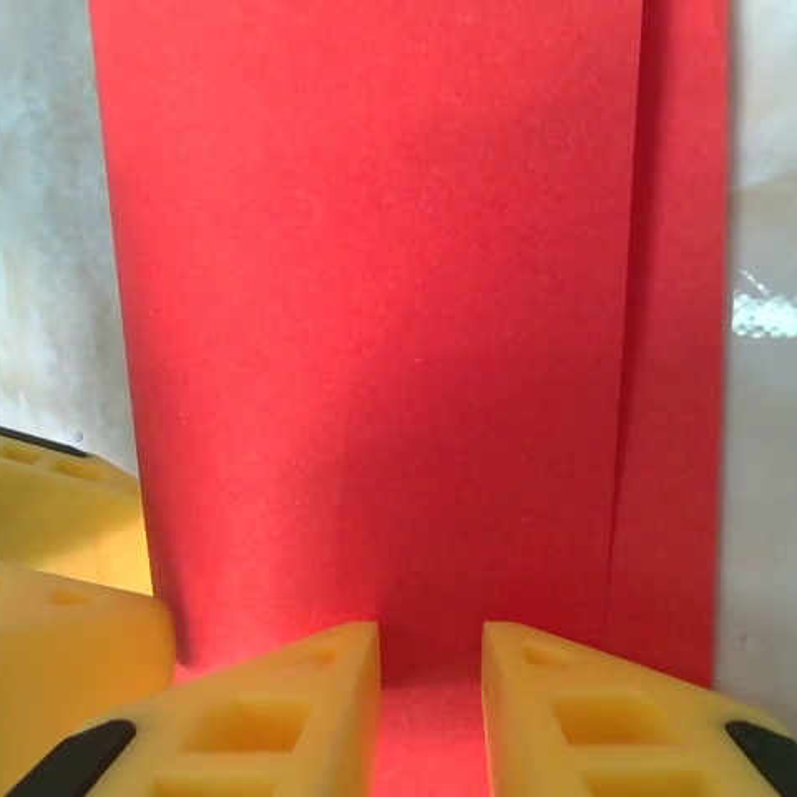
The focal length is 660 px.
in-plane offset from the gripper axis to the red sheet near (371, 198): left 0.8cm and up 5.9cm
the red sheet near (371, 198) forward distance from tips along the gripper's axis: 2.4cm
